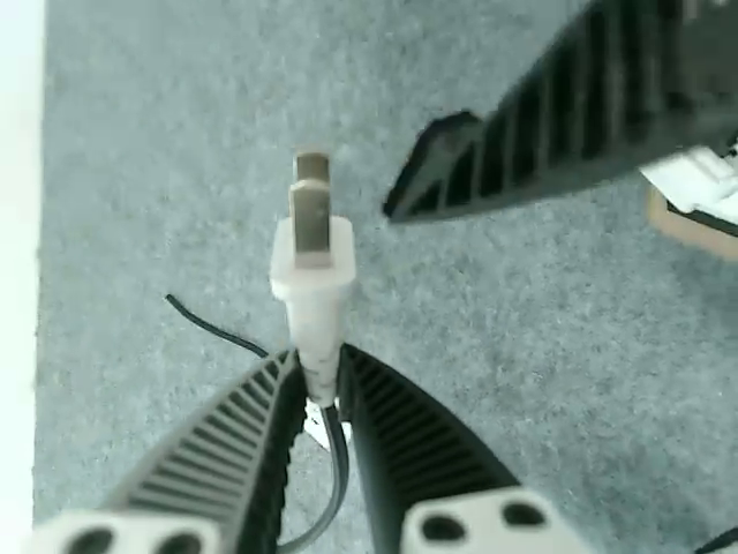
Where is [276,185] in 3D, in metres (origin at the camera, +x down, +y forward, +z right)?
(-0.052, 0.315, -0.049)

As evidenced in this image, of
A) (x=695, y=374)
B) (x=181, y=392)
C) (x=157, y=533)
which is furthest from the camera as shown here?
(x=181, y=392)

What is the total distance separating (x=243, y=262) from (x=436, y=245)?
121 mm

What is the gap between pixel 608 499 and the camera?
0.261 meters

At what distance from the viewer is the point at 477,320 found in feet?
0.907

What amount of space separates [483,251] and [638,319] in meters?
0.080

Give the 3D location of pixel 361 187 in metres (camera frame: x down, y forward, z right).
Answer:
(-0.048, 0.297, 0.002)

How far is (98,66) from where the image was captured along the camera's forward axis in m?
0.358

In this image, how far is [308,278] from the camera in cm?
9.8

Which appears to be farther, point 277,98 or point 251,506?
point 277,98

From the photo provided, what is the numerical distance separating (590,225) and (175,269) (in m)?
0.249

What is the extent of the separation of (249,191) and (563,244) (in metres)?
0.182

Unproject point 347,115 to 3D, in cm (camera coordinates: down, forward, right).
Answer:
(-8.8, 29.6, -0.6)

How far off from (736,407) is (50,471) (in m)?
0.442

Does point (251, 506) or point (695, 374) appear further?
point (695, 374)

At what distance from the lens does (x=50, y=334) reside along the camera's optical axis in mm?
394

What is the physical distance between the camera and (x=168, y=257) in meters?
0.344

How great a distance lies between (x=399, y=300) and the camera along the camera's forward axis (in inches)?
11.49

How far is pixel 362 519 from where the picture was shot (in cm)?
30.5

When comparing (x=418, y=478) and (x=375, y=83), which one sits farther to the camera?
(x=375, y=83)

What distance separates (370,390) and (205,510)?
42 mm

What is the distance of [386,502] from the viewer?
8.2cm

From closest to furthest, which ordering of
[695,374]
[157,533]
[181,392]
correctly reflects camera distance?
[157,533]
[695,374]
[181,392]
